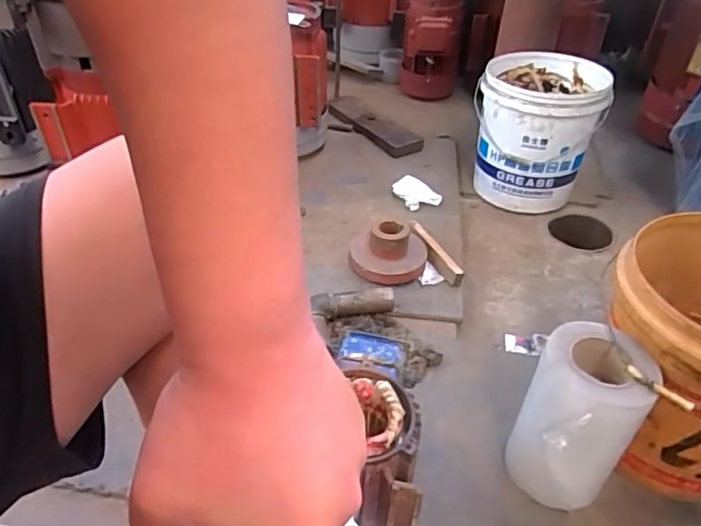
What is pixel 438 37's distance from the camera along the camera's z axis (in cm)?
163.8

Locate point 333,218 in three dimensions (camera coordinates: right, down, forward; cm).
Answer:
(-4.5, -11.2, 135.2)

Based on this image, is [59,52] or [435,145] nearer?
[59,52]

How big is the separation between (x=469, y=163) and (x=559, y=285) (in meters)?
0.489

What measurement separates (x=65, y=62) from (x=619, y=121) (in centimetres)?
164.7

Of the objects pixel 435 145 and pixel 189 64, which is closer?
pixel 189 64

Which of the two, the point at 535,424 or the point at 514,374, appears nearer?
the point at 535,424

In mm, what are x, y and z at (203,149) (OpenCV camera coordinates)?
(-58, -45, 213)

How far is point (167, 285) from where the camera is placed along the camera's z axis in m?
0.232

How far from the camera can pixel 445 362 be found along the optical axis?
1.044 m

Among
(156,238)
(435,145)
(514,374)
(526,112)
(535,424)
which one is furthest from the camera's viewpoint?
(435,145)

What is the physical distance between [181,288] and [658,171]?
1.588 m

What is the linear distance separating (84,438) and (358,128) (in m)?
1.329

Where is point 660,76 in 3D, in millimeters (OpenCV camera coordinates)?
(850, -520, 1561)

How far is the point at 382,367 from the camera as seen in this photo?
787mm

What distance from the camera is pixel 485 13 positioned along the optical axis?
1631 millimetres

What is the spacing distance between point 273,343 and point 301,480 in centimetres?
5.8

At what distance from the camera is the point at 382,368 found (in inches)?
30.96

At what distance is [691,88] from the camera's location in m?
1.464

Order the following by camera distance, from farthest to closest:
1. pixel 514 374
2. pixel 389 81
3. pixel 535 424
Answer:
1. pixel 389 81
2. pixel 514 374
3. pixel 535 424

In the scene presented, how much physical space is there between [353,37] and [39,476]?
184.3 centimetres

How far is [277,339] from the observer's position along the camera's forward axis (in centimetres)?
24.0

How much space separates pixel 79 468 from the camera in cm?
50.8
